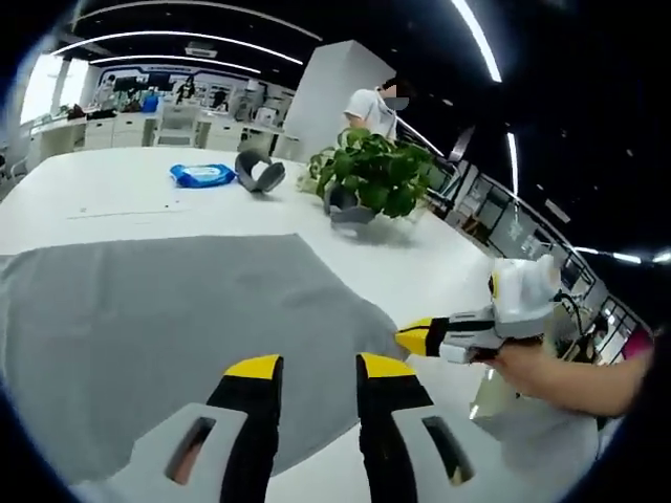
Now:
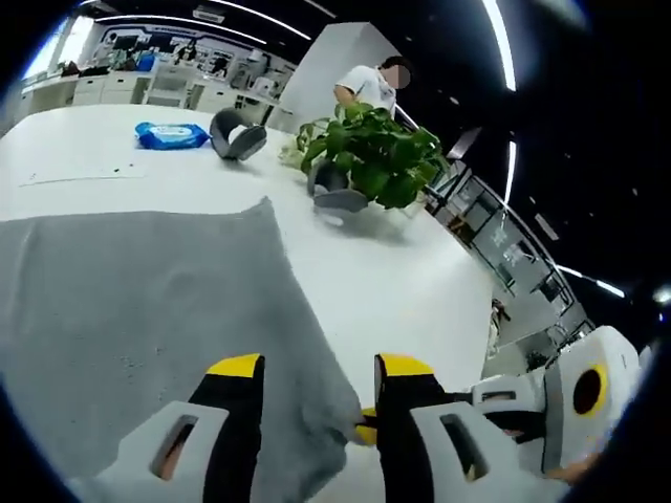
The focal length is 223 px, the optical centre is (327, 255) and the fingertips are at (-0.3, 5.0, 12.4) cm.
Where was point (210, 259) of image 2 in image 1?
[260, 266]
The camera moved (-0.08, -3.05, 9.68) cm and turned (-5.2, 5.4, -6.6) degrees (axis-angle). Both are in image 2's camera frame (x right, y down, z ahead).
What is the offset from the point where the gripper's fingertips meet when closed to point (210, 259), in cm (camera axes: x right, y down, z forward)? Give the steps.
Match in image 1: (260, 266)
Lens distortion: too large to triangulate
Depth ≈ 22.4 cm
Right of the camera ≈ -13.0 cm
Down from the camera ≈ 0.5 cm
Offset = (right, down, depth) − fingertips = (-13.0, 0.5, 22.4) − (-0.3, 5.0, 12.4) = (-12.7, -4.5, 10.0) cm
If I closed now, would that point be between the fingertips? no
